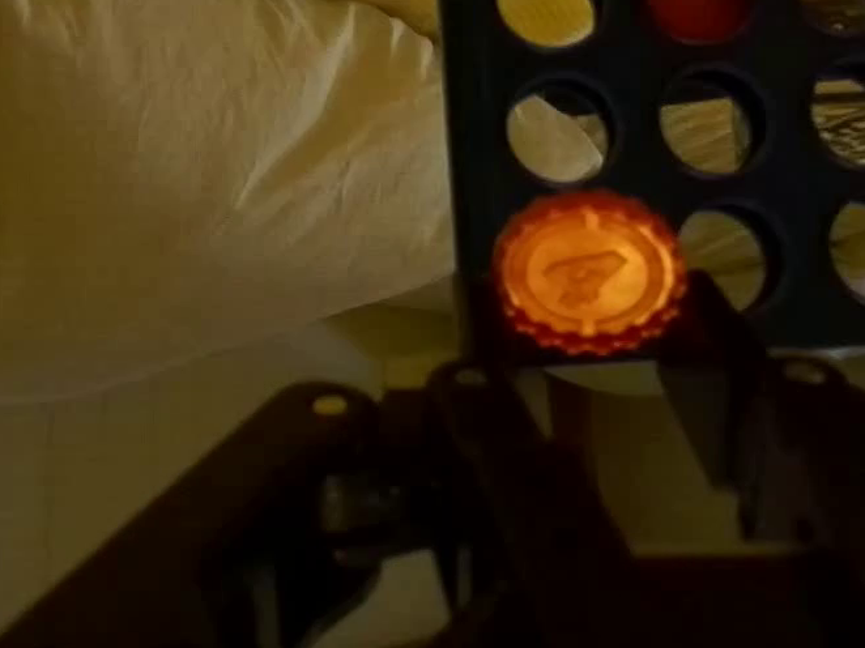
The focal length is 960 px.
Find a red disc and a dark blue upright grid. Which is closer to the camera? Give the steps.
Red disc: pixel (588, 273), depth ≈ 15.3 cm
Dark blue upright grid: pixel (763, 55), depth ≈ 21.8 cm
Compare the depths: 15.3 < 21.8
Closer: red disc
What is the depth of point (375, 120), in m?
0.542
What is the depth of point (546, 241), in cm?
15.3
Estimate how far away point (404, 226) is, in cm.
57.3
